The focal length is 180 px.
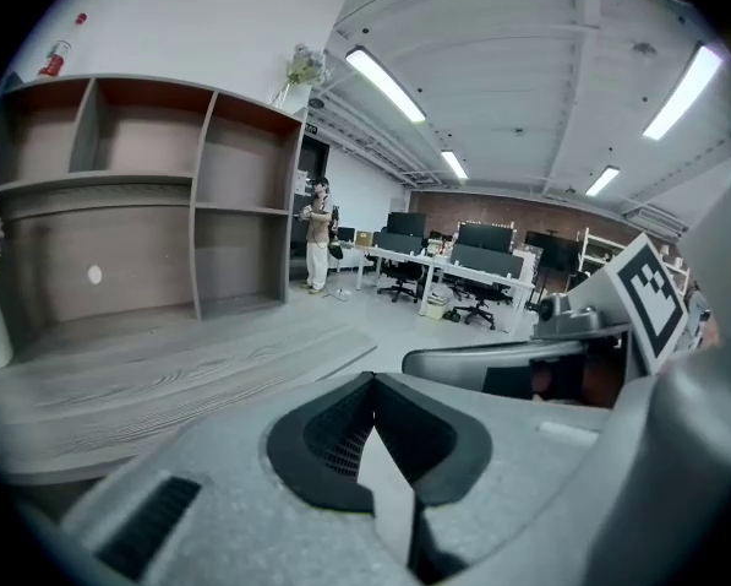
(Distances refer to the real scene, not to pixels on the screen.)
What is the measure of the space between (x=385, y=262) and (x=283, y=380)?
3206 mm

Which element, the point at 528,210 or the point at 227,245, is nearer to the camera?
the point at 227,245

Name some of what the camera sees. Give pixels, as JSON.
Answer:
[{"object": "desktop", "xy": [165, 365]}]

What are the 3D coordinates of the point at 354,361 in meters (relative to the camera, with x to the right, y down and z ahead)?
(-0.023, 0.138, 0.365)

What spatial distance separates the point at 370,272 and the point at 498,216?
367.7 cm

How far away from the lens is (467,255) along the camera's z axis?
1.946 metres

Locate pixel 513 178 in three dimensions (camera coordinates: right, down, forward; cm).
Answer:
(336.9, -258.0, 302.4)

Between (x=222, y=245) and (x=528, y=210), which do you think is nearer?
(x=222, y=245)

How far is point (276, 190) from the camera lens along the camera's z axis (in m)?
0.513

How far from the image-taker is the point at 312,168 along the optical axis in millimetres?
3079

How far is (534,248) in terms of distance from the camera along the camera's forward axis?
5.179ft

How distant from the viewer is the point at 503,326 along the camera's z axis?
7.728 ft

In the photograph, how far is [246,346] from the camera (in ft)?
1.097

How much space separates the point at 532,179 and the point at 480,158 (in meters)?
1.388

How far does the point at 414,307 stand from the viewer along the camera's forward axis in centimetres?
276.4

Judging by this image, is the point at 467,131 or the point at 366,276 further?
the point at 366,276

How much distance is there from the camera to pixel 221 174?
1.278 feet

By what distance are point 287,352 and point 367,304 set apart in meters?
2.264
